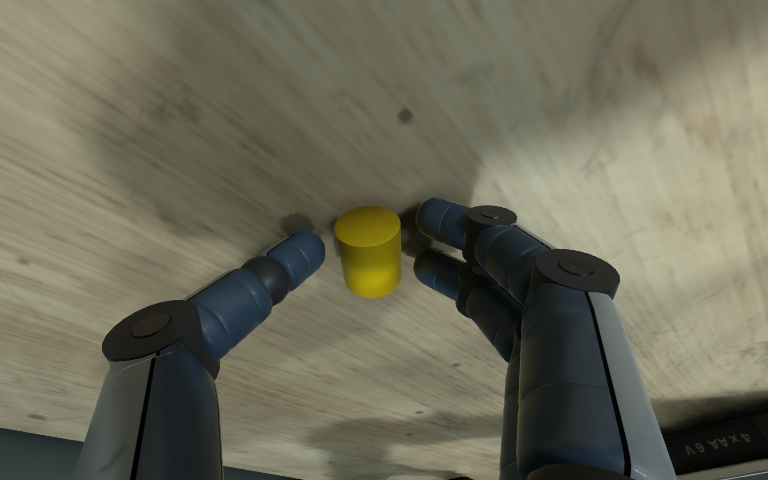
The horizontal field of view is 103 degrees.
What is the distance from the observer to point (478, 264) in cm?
10.3

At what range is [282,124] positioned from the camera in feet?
0.340

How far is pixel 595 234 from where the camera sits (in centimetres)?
14.2

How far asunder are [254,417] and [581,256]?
287 mm

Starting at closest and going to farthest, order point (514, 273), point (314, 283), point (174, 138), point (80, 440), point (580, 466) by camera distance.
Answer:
1. point (580, 466)
2. point (514, 273)
3. point (174, 138)
4. point (314, 283)
5. point (80, 440)

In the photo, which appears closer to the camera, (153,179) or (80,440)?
(153,179)

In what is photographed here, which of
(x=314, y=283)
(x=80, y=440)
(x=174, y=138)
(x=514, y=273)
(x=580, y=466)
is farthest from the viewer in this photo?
(x=80, y=440)

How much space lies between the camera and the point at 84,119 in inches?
3.94

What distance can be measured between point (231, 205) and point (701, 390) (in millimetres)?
388

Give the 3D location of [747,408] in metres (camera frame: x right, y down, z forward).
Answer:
(0.350, 0.162, 0.297)

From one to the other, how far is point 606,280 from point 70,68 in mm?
154

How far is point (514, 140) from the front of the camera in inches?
4.35

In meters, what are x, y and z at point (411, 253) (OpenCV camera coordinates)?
(0.013, 0.006, 0.145)

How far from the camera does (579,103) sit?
10.3cm

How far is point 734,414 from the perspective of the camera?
1.005ft

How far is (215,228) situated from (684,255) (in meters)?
0.222

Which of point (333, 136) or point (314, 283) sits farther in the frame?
point (314, 283)

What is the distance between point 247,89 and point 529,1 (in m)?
0.085

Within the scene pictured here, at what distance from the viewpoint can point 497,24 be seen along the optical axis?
88mm

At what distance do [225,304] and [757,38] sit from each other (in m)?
0.175

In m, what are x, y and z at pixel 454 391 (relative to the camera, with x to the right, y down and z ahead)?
(0.056, 0.121, 0.246)

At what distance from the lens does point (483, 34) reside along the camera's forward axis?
0.089m

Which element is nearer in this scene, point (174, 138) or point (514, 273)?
point (514, 273)
